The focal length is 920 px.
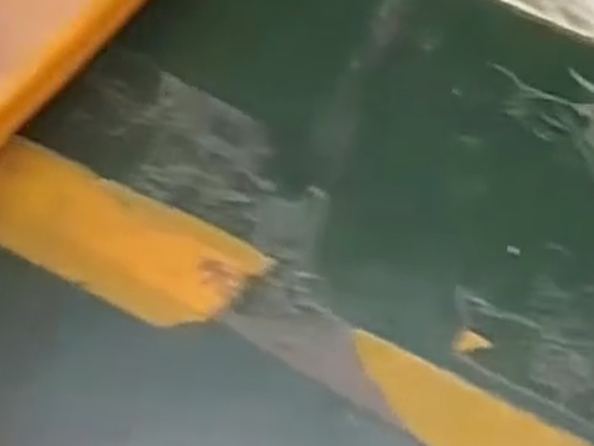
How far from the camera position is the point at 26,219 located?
0.429 metres

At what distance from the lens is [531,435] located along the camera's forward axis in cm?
37.8

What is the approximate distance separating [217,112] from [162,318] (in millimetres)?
109

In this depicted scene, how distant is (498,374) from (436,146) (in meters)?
0.116

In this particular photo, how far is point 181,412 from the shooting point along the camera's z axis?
39.2 cm

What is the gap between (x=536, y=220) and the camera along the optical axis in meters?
0.420

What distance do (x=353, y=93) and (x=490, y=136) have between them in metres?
0.072

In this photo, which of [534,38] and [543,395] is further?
[534,38]

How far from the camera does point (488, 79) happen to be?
0.457 m

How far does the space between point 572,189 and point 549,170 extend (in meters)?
0.015

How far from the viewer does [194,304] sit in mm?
410

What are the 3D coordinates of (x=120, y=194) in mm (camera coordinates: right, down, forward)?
(-80, -14, 436)

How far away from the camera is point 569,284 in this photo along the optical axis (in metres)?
0.407

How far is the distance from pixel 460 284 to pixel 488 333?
0.025m

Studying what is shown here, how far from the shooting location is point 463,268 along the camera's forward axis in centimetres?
41.3

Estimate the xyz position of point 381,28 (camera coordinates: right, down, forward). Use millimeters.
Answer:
(44, -102, 475)

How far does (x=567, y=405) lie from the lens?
38.4 centimetres

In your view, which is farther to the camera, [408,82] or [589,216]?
[408,82]

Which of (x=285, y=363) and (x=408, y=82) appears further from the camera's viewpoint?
(x=408, y=82)

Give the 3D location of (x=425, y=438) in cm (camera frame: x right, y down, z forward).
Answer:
(5.2, 8.6, 37.8)

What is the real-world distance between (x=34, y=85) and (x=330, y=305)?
6.38 inches
